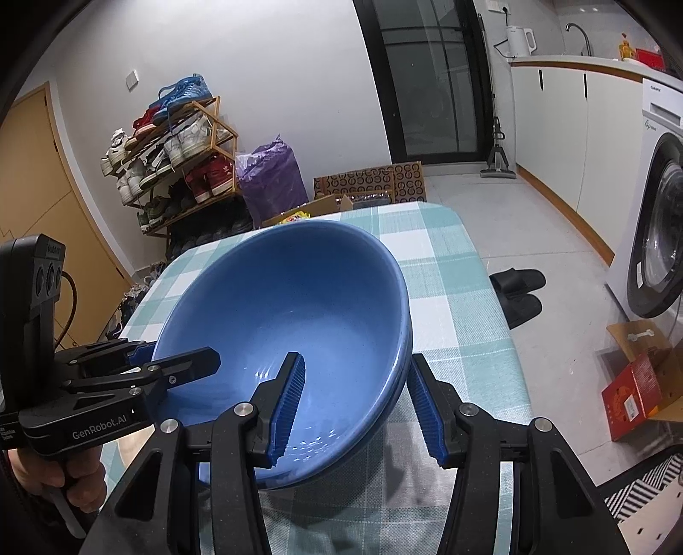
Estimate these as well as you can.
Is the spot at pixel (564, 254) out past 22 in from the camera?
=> yes
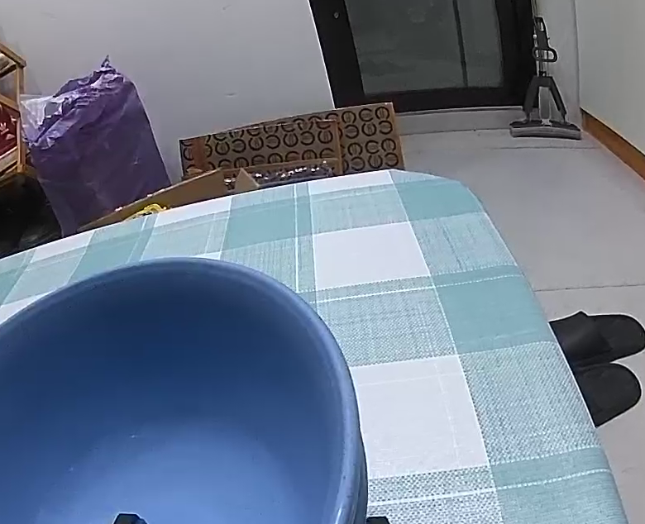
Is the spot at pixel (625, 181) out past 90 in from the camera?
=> no
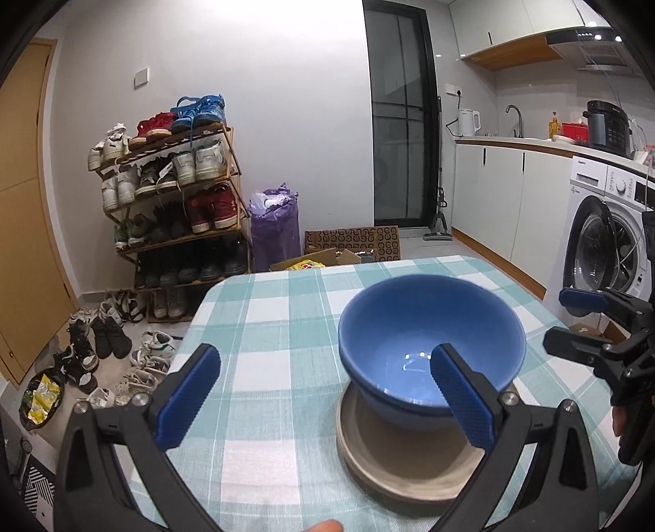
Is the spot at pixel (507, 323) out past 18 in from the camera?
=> no
